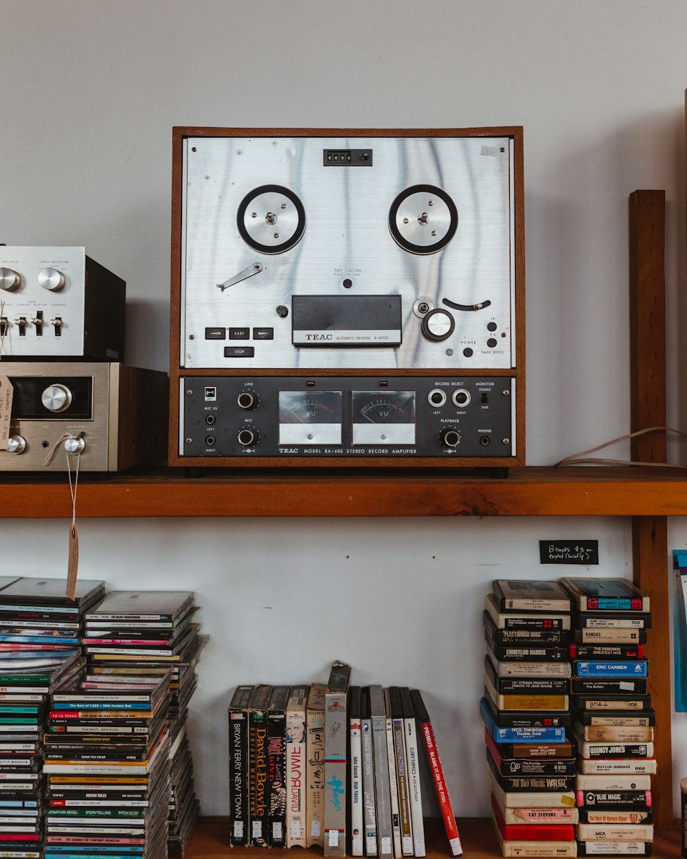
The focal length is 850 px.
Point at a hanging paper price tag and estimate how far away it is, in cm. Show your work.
Location: (73, 562)
Edge pixels: (71, 598), (75, 522)
Span in the image = sqrt((75 - 71)**2 + (598 - 522)**2) = 76 px
Physical span ~ 8.8 cm
Depth = focal length * physical span / span in the image = 850 * 8.8 / 76 = 98.4 cm
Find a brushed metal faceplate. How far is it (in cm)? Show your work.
Location: (347, 250)
Edge pixels: (182, 253), (512, 247)
Span in the image = sqrt((512 - 182)**2 + (253 - 247)**2) = 330 px
Physical span ~ 39.0 cm
Depth = focal length * physical span / span in the image = 850 * 39.0 / 330 = 100.5 cm
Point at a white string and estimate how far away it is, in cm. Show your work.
Location: (74, 486)
Edge pixels: (72, 528), (73, 454)
Span in the image = sqrt((73 - 72)**2 + (528 - 454)**2) = 74 px
Physical span ~ 8.4 cm
Depth = focal length * physical span / span in the image = 850 * 8.4 / 74 = 96.5 cm
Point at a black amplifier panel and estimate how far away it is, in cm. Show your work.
Location: (346, 416)
Edge pixels: (181, 416), (511, 416)
Span in the image = 511 - 181 = 330 px
Physical span ~ 38.6 cm
Depth = focal length * physical span / span in the image = 850 * 38.6 / 330 = 99.4 cm
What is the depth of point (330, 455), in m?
0.994
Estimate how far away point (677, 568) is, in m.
1.197
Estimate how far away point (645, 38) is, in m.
1.217
